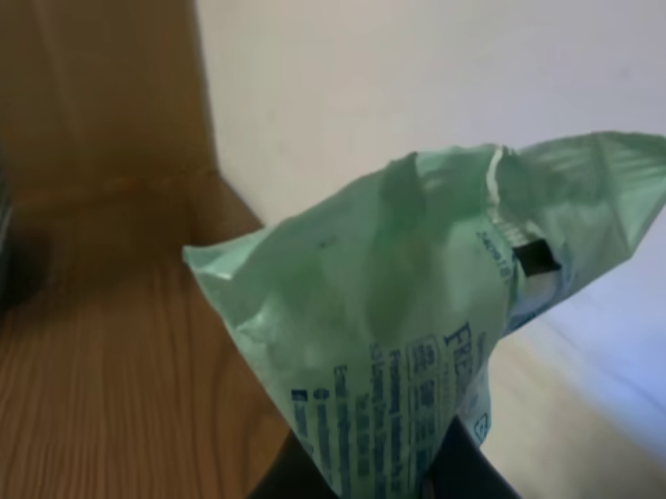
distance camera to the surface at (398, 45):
26.7 cm
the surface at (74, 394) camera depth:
38.0 cm
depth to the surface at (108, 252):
60.3 cm
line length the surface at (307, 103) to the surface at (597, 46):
28.8 cm
